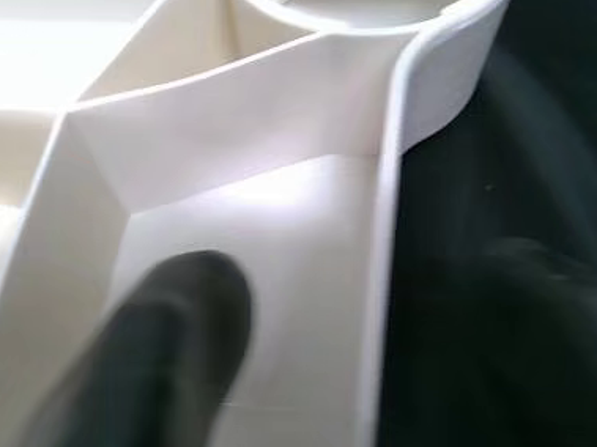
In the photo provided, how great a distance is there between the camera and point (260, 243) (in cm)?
13.4

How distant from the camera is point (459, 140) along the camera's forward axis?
14.8 cm

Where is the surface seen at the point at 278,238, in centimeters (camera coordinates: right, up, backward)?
(-0.4, -0.3, -13.4)

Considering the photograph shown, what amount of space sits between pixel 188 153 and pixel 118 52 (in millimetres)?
24

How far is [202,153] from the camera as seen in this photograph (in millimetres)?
134

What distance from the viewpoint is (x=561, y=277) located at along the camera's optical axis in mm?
82

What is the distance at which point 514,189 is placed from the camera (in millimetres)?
139

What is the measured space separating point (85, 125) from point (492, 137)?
8.8 cm

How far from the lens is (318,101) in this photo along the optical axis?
13.0 centimetres

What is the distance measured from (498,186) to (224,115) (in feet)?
0.200

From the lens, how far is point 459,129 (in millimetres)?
149

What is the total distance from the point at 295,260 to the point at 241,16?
53 millimetres

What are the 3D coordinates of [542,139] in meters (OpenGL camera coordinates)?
(0.055, 0.019, -0.144)

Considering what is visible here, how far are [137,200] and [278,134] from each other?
3.4 cm

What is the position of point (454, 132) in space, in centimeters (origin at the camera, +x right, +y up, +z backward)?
(3.6, 2.1, -14.9)

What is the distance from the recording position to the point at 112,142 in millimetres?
127

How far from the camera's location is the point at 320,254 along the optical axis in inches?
5.12
